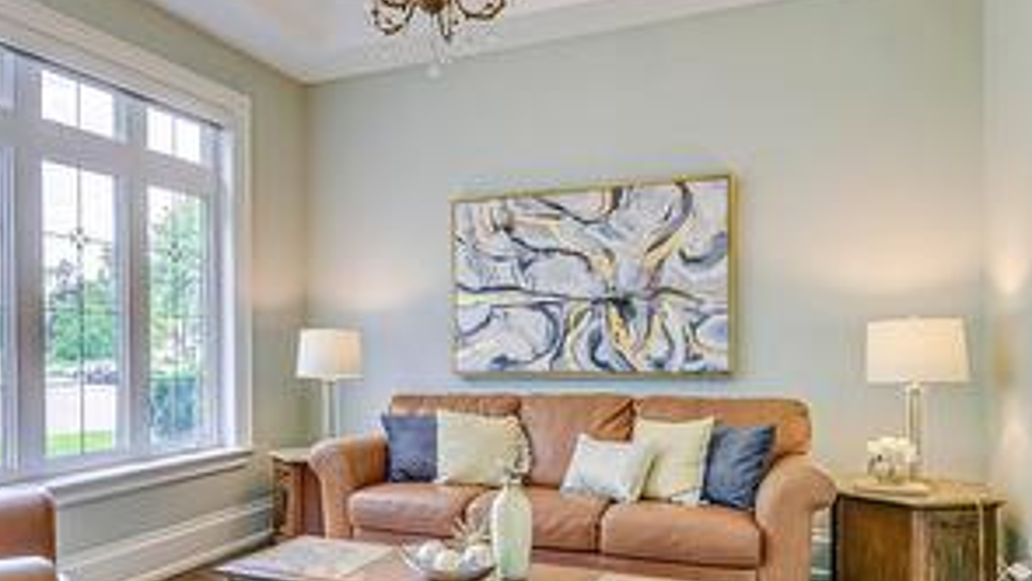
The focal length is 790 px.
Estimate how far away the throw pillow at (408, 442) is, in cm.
398.6
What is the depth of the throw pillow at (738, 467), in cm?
330.7
